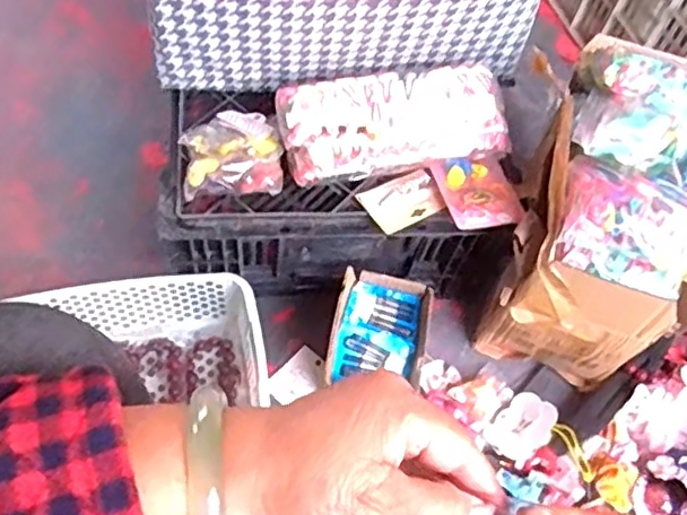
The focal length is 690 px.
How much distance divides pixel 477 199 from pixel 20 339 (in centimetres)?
49.0

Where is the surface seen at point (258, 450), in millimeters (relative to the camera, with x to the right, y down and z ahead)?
(-33, 74, 268)

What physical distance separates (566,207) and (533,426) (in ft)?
0.945

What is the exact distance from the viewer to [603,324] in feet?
2.237

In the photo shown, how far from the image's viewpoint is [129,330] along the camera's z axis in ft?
2.694

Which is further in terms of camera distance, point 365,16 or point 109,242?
point 109,242

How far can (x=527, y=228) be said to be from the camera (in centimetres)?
67.2

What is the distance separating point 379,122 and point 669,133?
273mm

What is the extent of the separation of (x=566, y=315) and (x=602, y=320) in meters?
0.035

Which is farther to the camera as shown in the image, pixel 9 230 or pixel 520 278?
pixel 9 230

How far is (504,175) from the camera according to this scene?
2.472ft

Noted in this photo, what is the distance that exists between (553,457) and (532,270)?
256 mm

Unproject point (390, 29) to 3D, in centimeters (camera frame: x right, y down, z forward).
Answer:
(4.6, -22.4, 68.2)

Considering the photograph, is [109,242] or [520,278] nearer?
[520,278]

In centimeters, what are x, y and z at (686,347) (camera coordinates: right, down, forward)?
(44.9, 11.8, 89.1)

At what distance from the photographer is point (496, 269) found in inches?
34.23

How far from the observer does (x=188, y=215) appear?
28.00 inches

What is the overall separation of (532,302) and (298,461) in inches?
18.26

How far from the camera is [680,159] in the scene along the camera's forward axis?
62.8 cm

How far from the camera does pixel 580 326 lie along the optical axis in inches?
27.32

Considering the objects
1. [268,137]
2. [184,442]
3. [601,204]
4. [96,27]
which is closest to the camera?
[184,442]

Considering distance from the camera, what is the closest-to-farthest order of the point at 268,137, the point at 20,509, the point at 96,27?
the point at 20,509
the point at 268,137
the point at 96,27

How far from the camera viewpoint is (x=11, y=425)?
0.259 m
